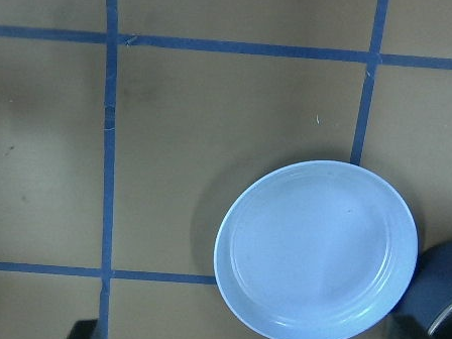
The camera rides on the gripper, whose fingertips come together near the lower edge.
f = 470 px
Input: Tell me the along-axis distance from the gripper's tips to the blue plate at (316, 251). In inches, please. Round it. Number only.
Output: 12
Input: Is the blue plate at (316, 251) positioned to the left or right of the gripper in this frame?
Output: right
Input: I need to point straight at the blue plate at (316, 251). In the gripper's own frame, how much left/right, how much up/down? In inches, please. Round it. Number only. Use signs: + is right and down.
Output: 4, 3
